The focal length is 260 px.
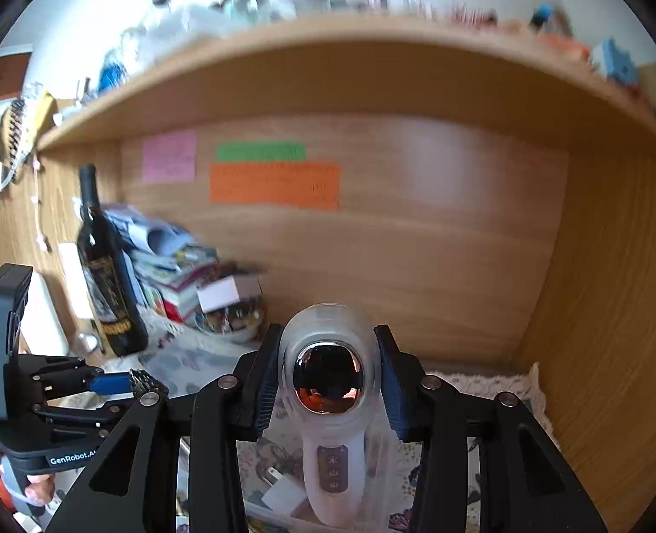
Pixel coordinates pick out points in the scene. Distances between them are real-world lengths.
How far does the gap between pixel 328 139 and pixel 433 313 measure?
0.276 meters

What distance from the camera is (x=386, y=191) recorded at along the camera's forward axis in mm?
314

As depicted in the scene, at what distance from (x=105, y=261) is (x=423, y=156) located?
430 millimetres

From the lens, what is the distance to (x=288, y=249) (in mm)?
379

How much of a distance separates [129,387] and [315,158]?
323mm

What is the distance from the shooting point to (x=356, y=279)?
0.368 meters

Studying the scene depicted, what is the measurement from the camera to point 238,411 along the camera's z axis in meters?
0.068

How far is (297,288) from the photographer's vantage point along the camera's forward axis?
1.303ft

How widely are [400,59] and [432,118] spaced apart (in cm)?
17.9

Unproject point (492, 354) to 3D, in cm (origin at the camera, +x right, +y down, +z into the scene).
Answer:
(26.4, 14.0, 34.8)

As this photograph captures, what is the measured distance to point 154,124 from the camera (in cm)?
27.7

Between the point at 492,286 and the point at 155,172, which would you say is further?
the point at 155,172

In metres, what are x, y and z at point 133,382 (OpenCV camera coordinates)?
(-0.156, 0.092, 0.155)

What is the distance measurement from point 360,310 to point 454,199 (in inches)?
8.03

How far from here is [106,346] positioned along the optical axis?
31.7cm

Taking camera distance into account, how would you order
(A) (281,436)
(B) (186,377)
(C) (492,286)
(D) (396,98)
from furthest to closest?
(C) (492,286)
(B) (186,377)
(A) (281,436)
(D) (396,98)

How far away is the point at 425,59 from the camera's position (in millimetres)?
102

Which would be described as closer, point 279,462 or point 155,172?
point 279,462

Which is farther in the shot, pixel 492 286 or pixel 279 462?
pixel 492 286

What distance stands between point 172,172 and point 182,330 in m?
0.266

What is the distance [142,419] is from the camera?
5.3 cm

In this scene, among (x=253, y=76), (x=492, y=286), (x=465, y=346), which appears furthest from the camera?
(x=465, y=346)

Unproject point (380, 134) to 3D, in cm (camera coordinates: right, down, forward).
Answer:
(6.4, -16.0, 28.8)
